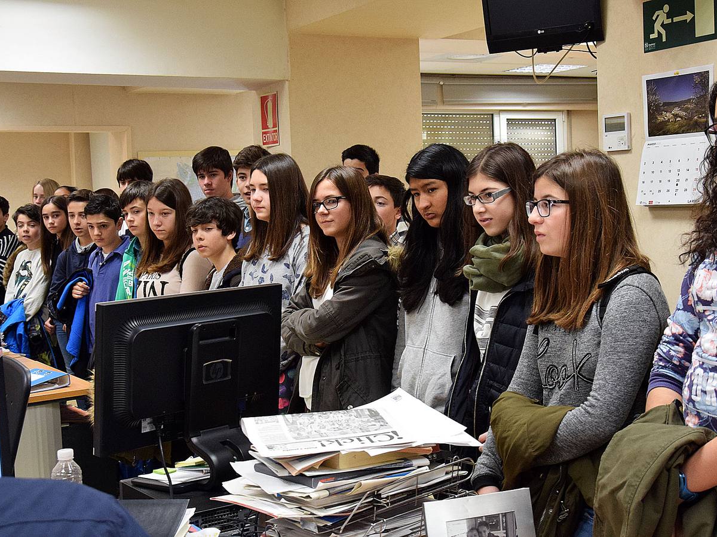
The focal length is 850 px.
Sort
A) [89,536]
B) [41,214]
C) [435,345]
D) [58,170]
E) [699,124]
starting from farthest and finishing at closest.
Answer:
1. [58,170]
2. [41,214]
3. [699,124]
4. [435,345]
5. [89,536]

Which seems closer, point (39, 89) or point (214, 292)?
point (214, 292)

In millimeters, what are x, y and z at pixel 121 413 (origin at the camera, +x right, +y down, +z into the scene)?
(-518, 318, 1886)

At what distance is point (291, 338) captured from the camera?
2.73m

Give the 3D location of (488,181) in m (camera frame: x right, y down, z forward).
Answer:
(0.35, -0.24, 2.28)

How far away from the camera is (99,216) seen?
14.8ft

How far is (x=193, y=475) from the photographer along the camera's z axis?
6.60ft

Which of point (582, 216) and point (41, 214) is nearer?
point (582, 216)

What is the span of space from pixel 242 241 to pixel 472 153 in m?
7.28

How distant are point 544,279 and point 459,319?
1.53 feet

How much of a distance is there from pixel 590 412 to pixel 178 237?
2747mm

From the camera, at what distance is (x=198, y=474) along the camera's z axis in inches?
79.6

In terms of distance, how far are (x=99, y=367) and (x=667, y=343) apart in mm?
1169

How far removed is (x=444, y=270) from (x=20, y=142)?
9.50 m

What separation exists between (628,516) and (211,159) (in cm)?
373

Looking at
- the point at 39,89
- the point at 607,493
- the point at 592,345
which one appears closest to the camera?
the point at 607,493

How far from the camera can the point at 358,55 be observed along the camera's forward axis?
6.29 metres

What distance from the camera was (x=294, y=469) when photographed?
1.54 m

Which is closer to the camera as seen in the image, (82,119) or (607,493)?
(607,493)

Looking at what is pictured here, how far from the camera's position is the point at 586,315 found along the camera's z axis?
5.95 ft

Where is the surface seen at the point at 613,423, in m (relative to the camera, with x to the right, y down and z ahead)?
(0.51, 0.31, 1.67)

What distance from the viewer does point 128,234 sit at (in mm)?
4837

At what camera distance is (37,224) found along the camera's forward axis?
551 centimetres
